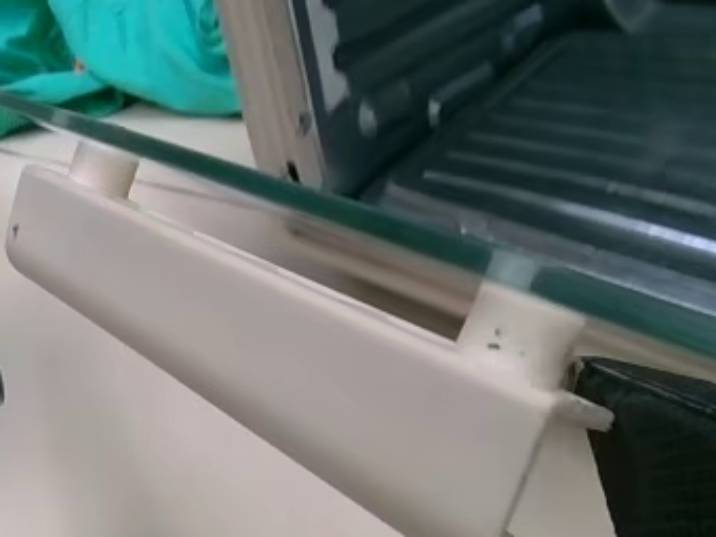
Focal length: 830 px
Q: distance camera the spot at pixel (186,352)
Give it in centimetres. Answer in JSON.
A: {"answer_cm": 11.7}
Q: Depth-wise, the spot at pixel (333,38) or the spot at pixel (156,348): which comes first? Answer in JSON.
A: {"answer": "spot at pixel (156,348)"}
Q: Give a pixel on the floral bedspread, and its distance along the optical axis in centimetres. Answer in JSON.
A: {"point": null, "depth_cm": null}
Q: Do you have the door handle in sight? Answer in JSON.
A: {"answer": true}
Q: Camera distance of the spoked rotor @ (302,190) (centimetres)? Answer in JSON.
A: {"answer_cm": null}
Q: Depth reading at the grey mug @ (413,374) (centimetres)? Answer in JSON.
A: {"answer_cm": null}
